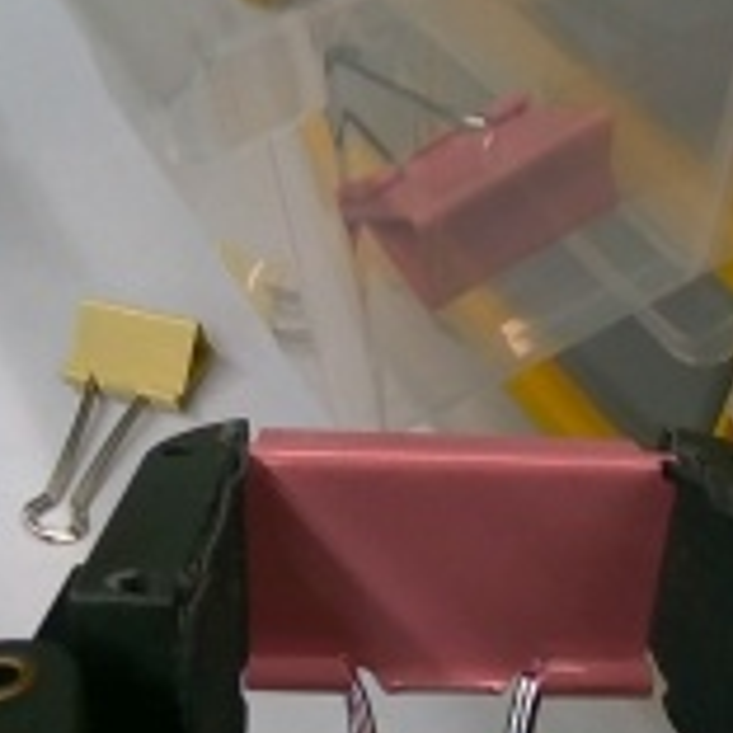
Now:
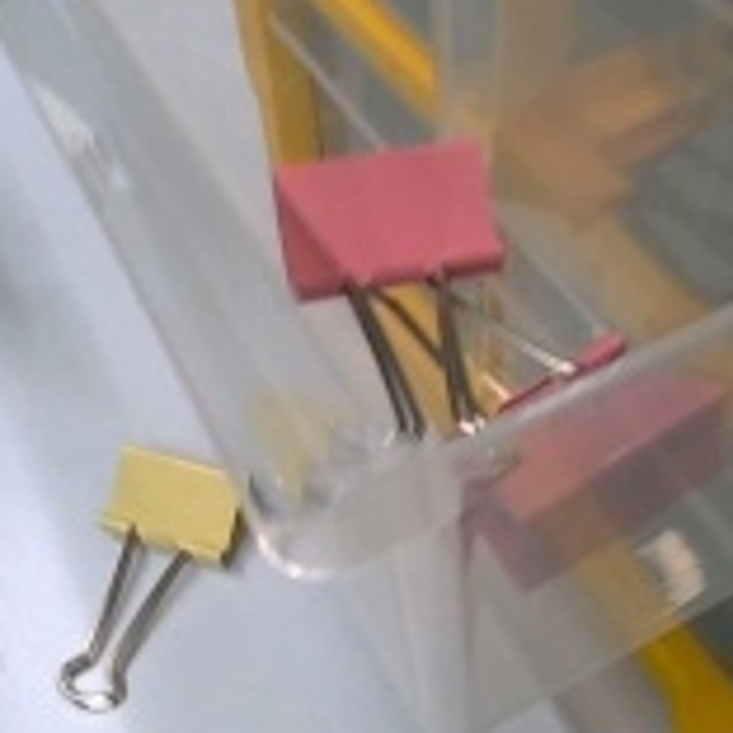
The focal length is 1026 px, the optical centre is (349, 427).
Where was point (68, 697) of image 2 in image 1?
[34, 532]
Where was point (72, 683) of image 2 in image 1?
[37, 520]
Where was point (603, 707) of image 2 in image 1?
hidden
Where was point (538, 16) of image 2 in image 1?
out of view
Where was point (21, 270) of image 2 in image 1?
out of view
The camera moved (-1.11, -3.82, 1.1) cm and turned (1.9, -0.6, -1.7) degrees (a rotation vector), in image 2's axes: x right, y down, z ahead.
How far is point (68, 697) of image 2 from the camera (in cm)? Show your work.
Same point in image 1: (34, 532)
Lens distortion: small
Corrected for the turn = (34, 532) rotated by (-1.9, 0.6, 1.7) degrees = (41, 557)
Disparity in y = 557 − 697 = -140 px
Pixels from centre = 557 − 427 = 130 px
Depth = (focal length × move down − pixels from centre × move ahead) / disparity = (1026 × (-3.82) − 130 × 1.1) / (-140) = (-3919.32 − 143) / (-140) = -4062.32 / (-140) = 29.0 cm
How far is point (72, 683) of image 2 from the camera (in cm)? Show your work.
Same point in image 1: (37, 520)
Lens distortion: small
Corrected for the turn = (37, 520) rotated by (-1.9, 0.6, 1.7) degrees = (45, 545)
Disparity in y = 545 − 683 = -138 px
Pixels from centre = 545 − 427 = 118 px
Depth = (focal length × move down − pixels from centre × move ahead) / disparity = (1026 × (-3.82) − 118 × 1.1) / (-138) = (-3919.32 − 129.8) / (-138) = -4049.12 / (-138) = 29.3 cm
